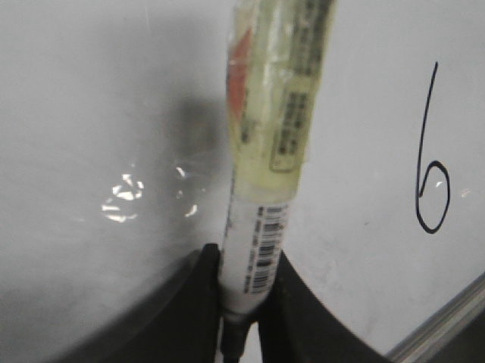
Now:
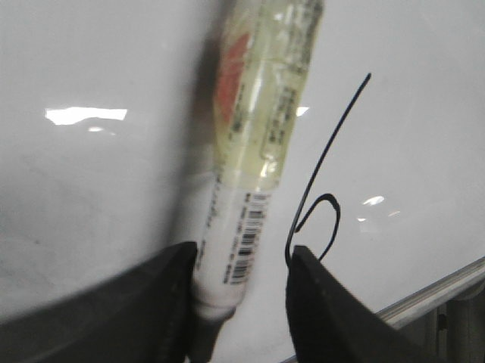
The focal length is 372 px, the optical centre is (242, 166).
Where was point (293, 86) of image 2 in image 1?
moved
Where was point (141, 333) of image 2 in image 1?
on the gripper
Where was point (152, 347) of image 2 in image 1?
on the gripper
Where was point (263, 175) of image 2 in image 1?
moved
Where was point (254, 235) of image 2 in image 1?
moved
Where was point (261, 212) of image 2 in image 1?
moved
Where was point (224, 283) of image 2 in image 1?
moved
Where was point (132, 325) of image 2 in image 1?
on the gripper
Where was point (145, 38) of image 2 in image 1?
hidden
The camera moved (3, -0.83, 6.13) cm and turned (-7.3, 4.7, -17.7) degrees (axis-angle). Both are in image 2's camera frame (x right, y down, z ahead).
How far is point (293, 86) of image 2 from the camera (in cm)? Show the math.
Match in image 1: it moved, so can't triangulate
Depth by eye ≈ 10.0 cm
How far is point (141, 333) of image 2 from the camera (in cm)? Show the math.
Match in image 1: it moves with the camera, so can't triangulate
Depth by eye ≈ 8.7 cm
